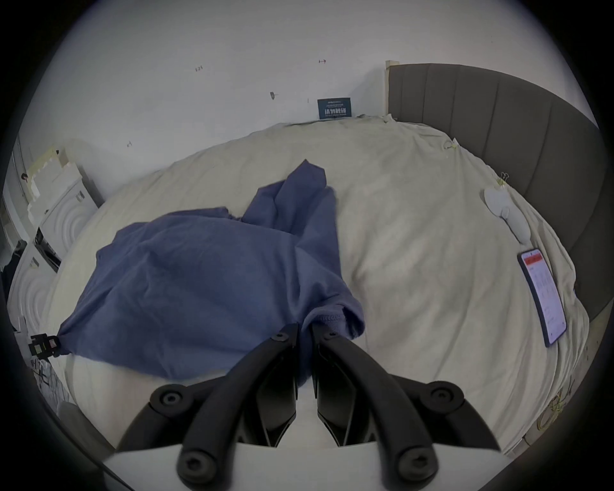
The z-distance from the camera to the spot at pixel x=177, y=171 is 59 cm.
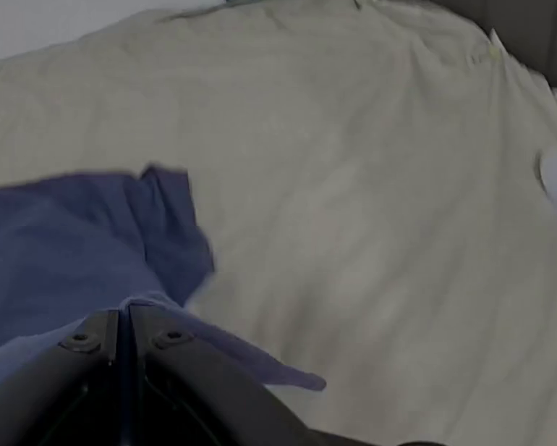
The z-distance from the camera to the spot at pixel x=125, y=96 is 57 cm.
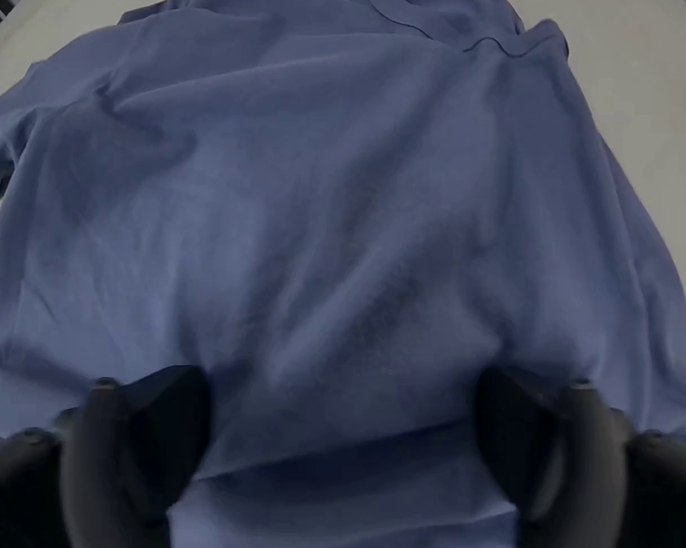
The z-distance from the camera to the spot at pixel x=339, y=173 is 15 cm.
